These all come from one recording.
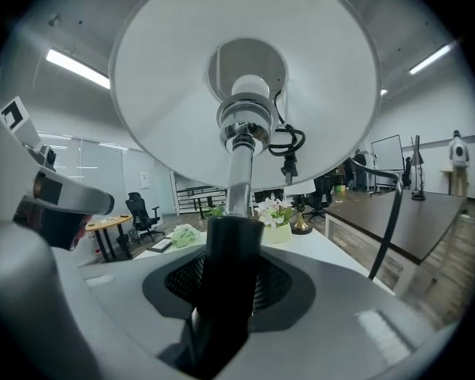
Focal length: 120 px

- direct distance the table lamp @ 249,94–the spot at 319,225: 251.0 cm
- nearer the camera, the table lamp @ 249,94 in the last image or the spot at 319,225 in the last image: the table lamp @ 249,94 in the last image
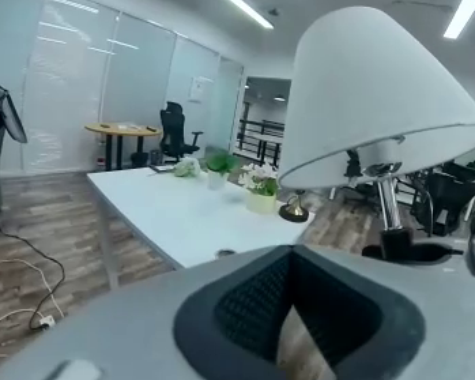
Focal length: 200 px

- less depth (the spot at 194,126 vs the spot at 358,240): the spot at 358,240
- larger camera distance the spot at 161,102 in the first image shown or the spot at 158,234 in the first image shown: the spot at 158,234 in the first image shown
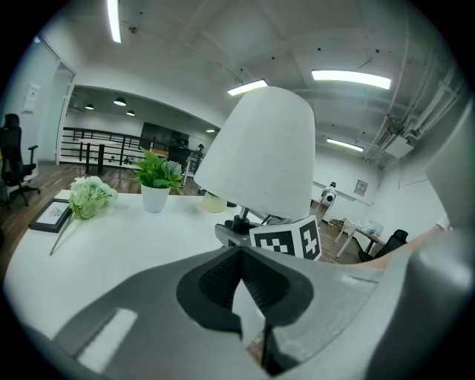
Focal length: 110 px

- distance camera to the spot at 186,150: 239.1 cm
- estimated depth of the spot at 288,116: 11.2 cm
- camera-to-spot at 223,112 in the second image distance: 458.8 cm
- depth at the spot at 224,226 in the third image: 23.9 cm
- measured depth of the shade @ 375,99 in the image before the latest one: 9.4 cm
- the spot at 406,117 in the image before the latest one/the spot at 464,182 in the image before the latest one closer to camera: the spot at 406,117 in the image before the latest one
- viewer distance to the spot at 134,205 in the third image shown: 31.1 cm
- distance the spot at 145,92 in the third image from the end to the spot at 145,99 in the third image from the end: 0.8 cm
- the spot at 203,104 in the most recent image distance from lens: 314.0 cm
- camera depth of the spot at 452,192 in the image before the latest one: 131.8 cm
